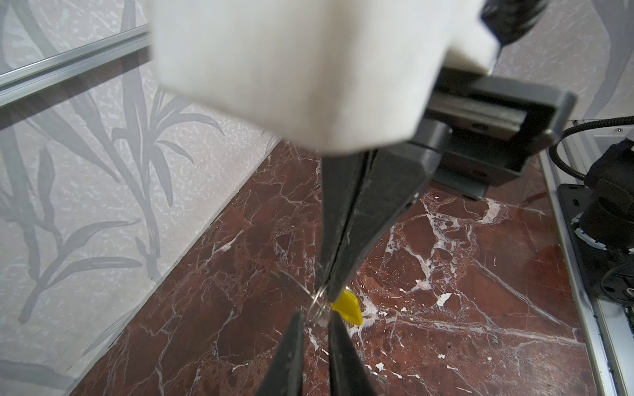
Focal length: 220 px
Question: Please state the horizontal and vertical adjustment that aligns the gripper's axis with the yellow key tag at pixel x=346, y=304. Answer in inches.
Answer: right: 0.7 inches, down: 0.8 inches

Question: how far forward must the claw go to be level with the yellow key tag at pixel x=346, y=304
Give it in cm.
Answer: 2.6 centimeters

